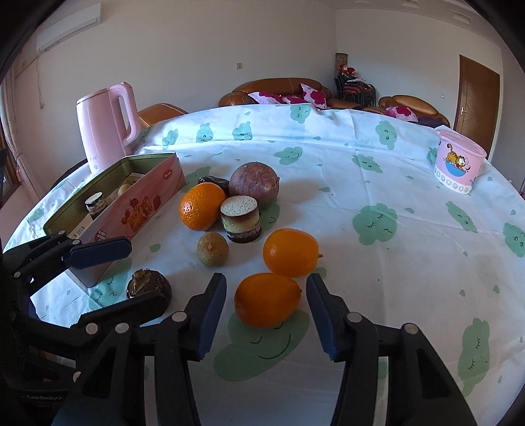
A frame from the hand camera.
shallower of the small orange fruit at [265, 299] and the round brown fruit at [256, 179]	the small orange fruit
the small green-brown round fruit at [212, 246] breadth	2.5 centimetres
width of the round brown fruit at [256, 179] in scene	4.7 centimetres
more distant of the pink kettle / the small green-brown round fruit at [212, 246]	the pink kettle
